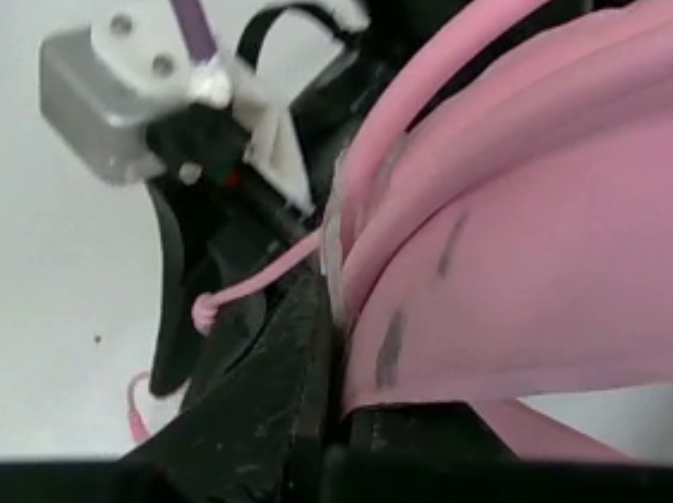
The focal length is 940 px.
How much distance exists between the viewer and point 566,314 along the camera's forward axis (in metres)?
0.090

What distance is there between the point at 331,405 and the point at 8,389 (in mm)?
470

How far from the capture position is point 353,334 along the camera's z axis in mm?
117

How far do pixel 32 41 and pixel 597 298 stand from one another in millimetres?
562

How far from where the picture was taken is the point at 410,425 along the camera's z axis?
0.090 meters

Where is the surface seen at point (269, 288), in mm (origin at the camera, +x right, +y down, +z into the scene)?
(-20, 11, 288)

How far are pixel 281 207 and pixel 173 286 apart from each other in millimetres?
77

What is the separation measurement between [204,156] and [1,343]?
1.058 feet

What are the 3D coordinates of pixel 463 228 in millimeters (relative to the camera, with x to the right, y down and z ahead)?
(14, -2, 101)

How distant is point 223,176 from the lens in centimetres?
27.8

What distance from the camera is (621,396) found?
22.31 inches

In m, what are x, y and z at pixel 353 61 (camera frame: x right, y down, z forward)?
(0.006, -0.065, 0.321)

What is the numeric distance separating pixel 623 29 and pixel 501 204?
0.89 inches

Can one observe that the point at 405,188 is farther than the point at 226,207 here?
No

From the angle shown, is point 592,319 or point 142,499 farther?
point 592,319

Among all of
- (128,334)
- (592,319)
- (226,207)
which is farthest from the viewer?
(128,334)

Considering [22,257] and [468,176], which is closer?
[468,176]

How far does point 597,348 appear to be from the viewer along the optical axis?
0.287 feet

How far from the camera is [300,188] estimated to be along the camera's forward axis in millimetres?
300

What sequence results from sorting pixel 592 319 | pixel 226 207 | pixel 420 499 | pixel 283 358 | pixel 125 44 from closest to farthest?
pixel 420 499 < pixel 592 319 < pixel 283 358 < pixel 125 44 < pixel 226 207

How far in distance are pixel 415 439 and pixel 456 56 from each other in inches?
1.92

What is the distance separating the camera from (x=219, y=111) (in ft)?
0.846

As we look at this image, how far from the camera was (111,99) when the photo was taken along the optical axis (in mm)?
245
